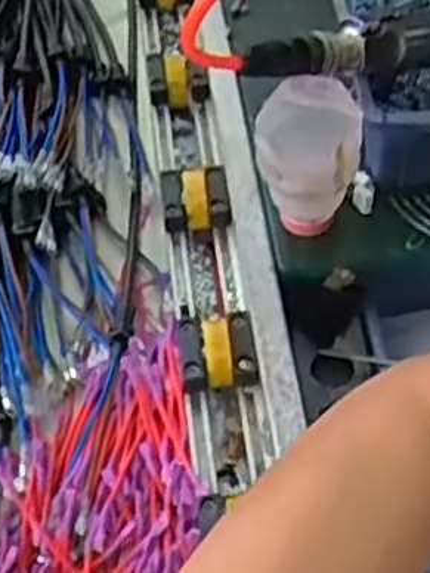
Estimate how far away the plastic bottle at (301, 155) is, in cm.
62.7
